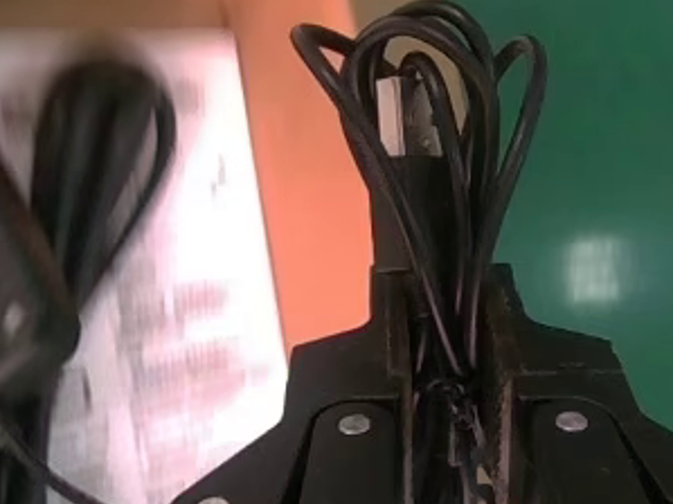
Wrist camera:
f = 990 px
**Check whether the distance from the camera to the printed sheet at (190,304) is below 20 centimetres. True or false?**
false

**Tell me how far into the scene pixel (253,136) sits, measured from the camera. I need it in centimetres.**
37.2 centimetres

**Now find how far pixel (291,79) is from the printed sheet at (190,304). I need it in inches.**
3.5 inches

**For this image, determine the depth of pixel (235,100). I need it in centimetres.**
37.4 centimetres

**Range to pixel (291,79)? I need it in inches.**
13.9 inches

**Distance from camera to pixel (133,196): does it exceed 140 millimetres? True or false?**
true

